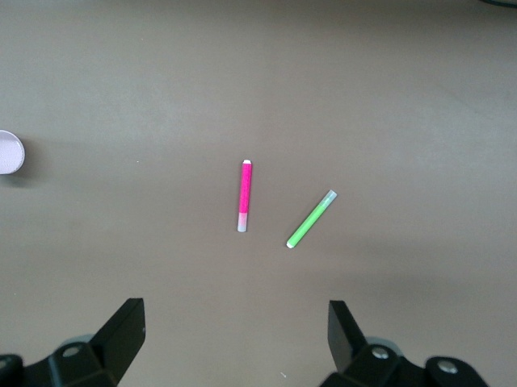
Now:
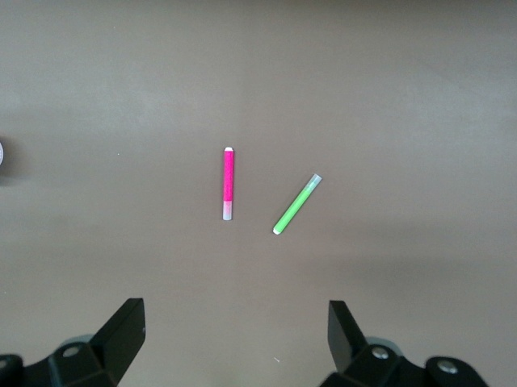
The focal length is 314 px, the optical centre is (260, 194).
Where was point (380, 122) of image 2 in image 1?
[397, 143]
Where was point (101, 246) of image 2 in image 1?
[114, 251]
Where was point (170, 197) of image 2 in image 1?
[186, 207]
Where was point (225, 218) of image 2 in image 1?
[240, 229]
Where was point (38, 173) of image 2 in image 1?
[57, 177]
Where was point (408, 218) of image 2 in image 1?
[420, 237]
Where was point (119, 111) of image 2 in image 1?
[141, 120]
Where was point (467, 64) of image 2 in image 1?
[483, 90]
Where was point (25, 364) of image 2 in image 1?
on the gripper
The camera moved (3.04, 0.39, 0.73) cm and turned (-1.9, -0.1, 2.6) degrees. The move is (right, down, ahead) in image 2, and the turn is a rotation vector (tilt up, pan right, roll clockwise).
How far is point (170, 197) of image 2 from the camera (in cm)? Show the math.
Match in image 1: (186, 207)
Lens distortion: small
With the camera's turn undone = (186, 207) rotated by (1.9, 0.1, -2.6) degrees = (187, 200)
Parallax in x = 187 − 170 = 17 px
Pixels from centre = 187 − 260 = -73 px
Depth = (focal length × move right − pixels from centre × move ahead) ÷ parallax = (314 × 3.04 − (-73) × 0.73) ÷ 17 = (954.56 − (-53.29)) ÷ 17 = 1007.85 ÷ 17 = 59.3 cm
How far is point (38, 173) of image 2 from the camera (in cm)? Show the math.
Match in image 1: (57, 177)
Lens distortion: small
With the camera's turn undone = (57, 177) rotated by (1.9, 0.1, -2.6) degrees = (57, 176)
Parallax in x = 57 − 38 = 19 px
Pixels from centre = 57 − 260 = -203 px
Depth = (focal length × move right − pixels from centre × move ahead) ÷ parallax = (314 × 3.04 − (-203) × 0.73) ÷ 19 = (954.56 − (-148.19)) ÷ 19 = 1102.75 ÷ 19 = 58.0 cm
